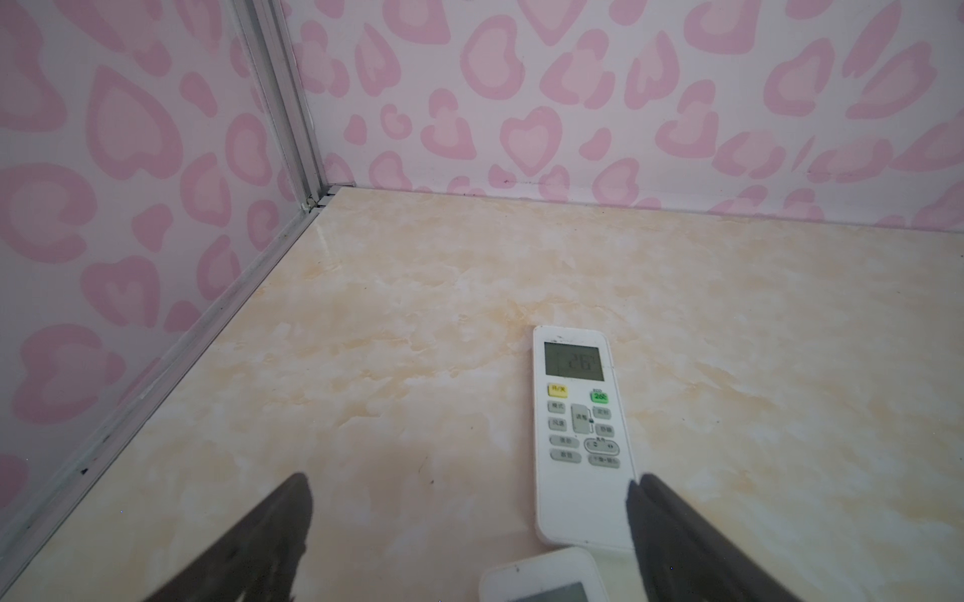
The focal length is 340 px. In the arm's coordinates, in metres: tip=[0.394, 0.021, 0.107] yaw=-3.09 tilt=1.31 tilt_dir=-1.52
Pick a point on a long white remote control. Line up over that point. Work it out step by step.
Long white remote control: pixel (584, 456)
Where the gripper would land: (462, 581)
Gap right in the picture ≈ 0.067 m
Gap up in the picture ≈ 0.048 m
Picture right, in the arm's axes = (cos(yaw), sin(yaw)) = (cos(-3.09), sin(-3.09)) = (-0.999, -0.052)
Picture up, in the arm's axes = (-sin(yaw), cos(yaw)) = (0.052, -0.999)
Move = gap right * picture right + gap up * picture up = 0.067 * (-0.999, -0.052) + 0.048 * (0.052, -0.999) = (-0.064, -0.051) m
Goal = tip + move = (0.394, 0.021) + (-0.064, -0.051) = (0.330, -0.030) m
Length of the move = sqrt((-0.064)^2 + (-0.051)^2) = 0.082 m
Lined up before moving (within 0.02 m)? 0.082 >= 0.02, so no
